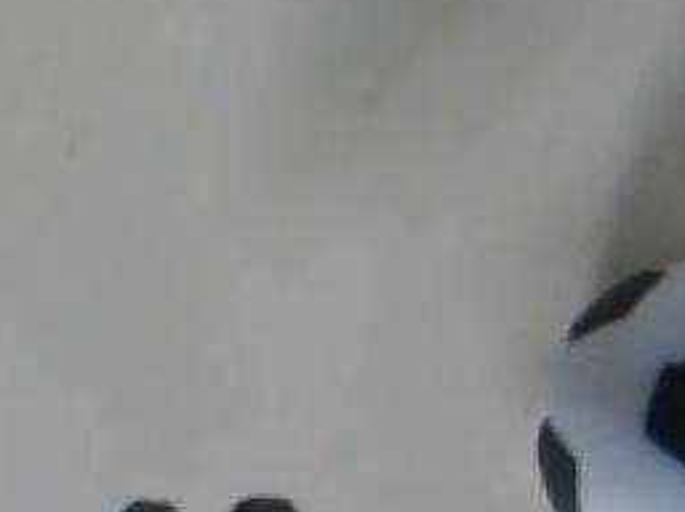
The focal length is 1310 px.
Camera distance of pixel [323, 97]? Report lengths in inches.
5.0 inches
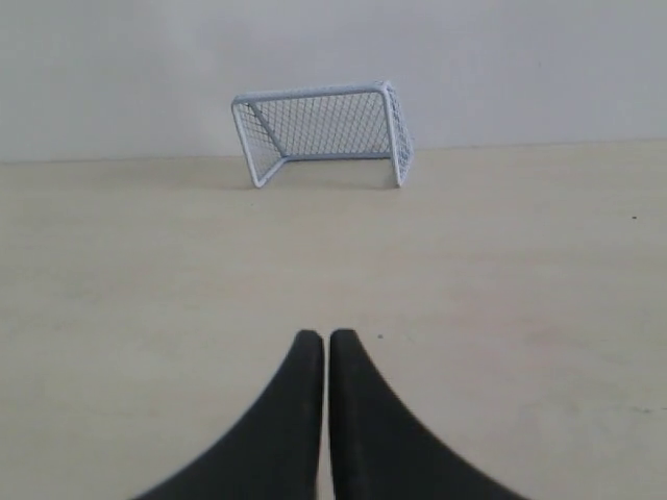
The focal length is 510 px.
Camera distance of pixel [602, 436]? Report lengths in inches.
12.0 inches
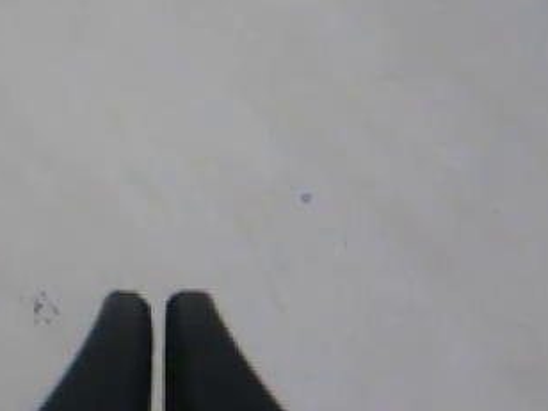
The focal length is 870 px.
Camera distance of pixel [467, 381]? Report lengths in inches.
15.6 inches
